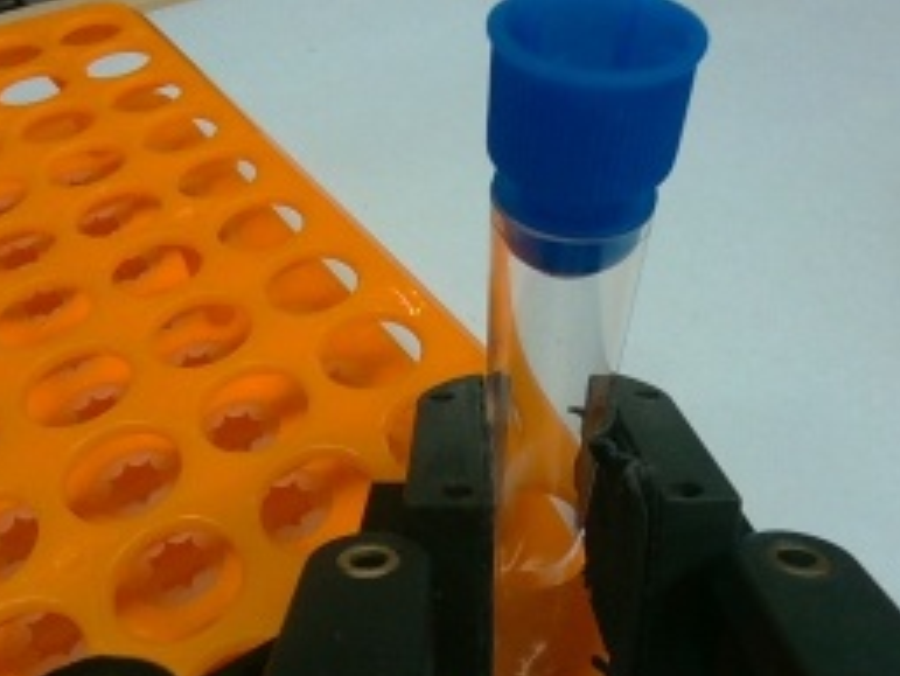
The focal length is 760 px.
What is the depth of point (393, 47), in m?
0.309
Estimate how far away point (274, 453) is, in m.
0.120
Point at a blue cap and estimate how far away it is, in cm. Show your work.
Location: (555, 138)
Opposite edges: (488, 117), (684, 117)
Apparent size = 684 - 488 = 196 px
True size ≈ 1.3 cm
Distance = focal length · true size / apparent size = 760 · 1.3 / 196 = 5.0 cm
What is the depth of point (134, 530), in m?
0.112
